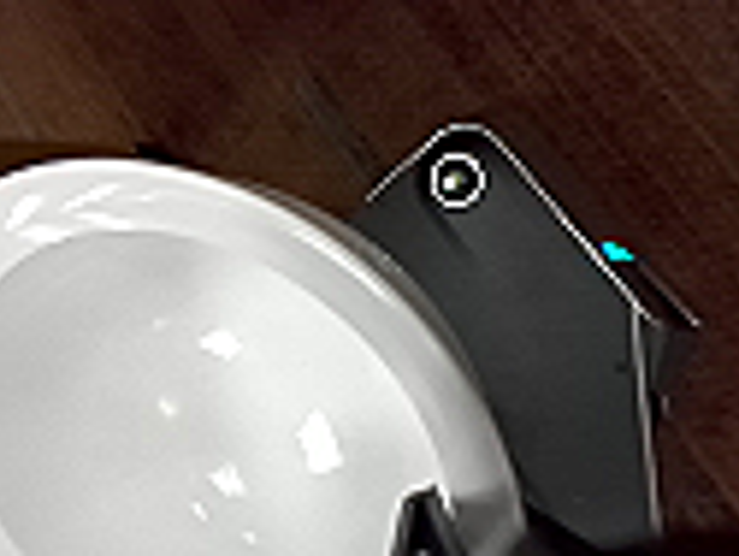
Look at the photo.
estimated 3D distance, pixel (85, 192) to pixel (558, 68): 72 centimetres
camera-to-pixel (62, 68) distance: 114 centimetres
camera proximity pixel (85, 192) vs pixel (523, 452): Pixel (85, 192)
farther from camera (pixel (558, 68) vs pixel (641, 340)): Pixel (558, 68)
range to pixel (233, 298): 15 centimetres
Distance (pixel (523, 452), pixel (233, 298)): 45 centimetres
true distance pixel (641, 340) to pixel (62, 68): 122 centimetres
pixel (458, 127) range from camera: 52 centimetres
